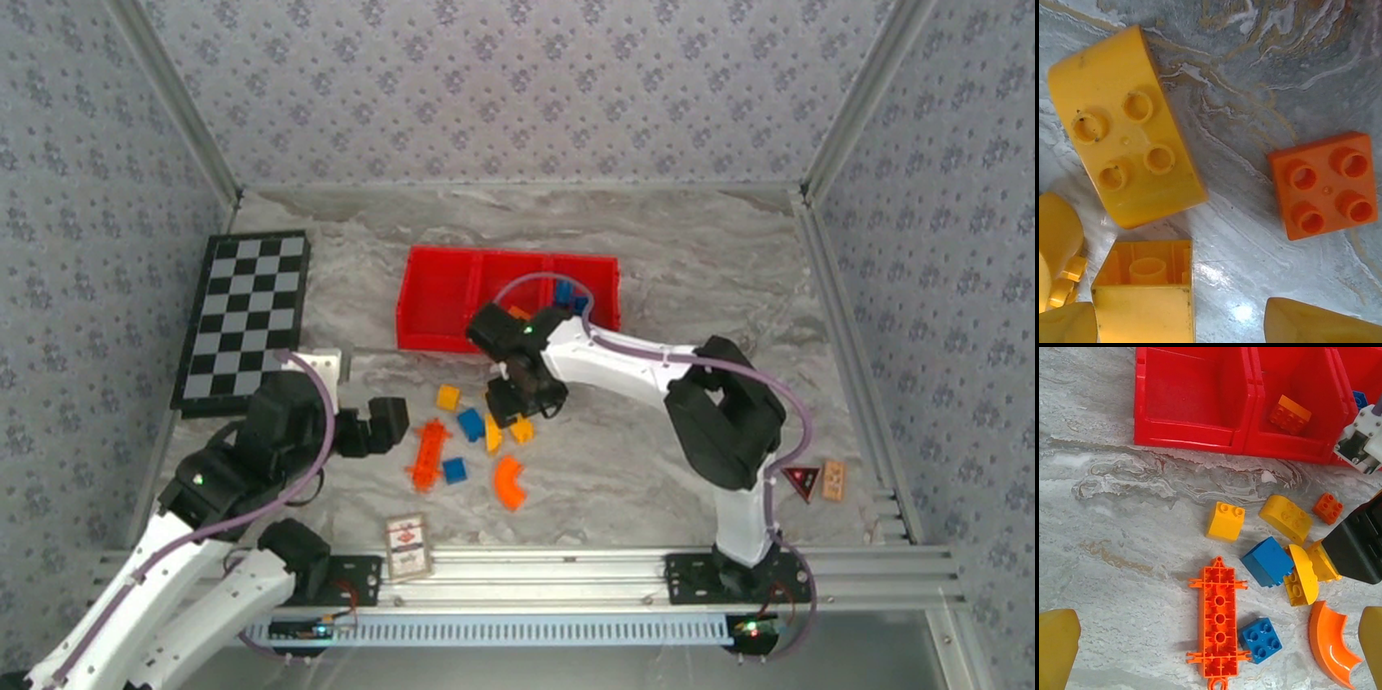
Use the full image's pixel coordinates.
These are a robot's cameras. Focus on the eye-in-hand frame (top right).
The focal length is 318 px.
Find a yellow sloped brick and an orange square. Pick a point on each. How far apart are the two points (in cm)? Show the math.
Yellow sloped brick: at (1123, 167), depth: about 9.7 cm
Orange square: at (1324, 185), depth: about 10.6 cm
Difference in the image plane: about 6.6 cm
Depth difference = 10.6 - 9.7 = 0.9 cm
Total distance = sqrt(difference in the image plane^2 + depth difference^2) = sqrt(6.6^2 + 0.9^2) = 6.7 cm
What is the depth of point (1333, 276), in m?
0.128
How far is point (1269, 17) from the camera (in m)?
0.100
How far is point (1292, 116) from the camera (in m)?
0.109
